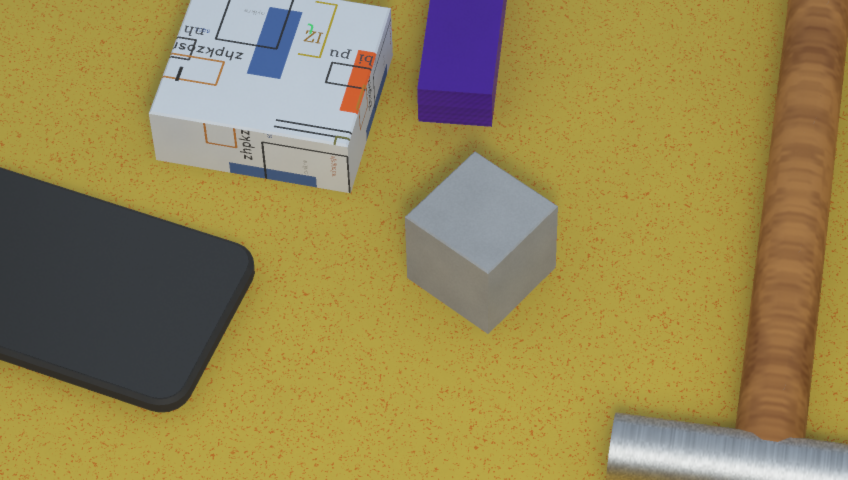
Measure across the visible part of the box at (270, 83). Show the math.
Real size ≈ 8.3 cm
Edges: (167, 66), (377, 102)
Size in the image = √((377 - 167)² + (102 - 66)²) = 213 px
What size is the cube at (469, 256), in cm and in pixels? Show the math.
Real size ≈ 5.5 cm
Edges: (440, 299), (521, 182)
Size in the image = √((521 - 440)² + (299 - 182)²) = 142 px
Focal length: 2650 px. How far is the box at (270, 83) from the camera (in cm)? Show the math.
Distance from the camera = focal length · real size / size in the image = 2650 · 8.3 / 213 = 103.3 cm
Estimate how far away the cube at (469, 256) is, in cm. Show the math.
Distance from the camera = focal length · real size / size in the image = 2650 · 5.5 / 142 = 102.6 cm
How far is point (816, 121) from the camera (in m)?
1.011
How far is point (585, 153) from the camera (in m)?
1.035
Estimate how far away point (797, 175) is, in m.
0.995
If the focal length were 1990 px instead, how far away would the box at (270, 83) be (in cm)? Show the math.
Distance from the camera = focal length · real size / size in the image = 1990 · 8.3 / 213 = 77.5 cm
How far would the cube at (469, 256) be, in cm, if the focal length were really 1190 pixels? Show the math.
Distance from the camera = focal length · real size / size in the image = 1190 · 5.5 / 142 = 46.1 cm
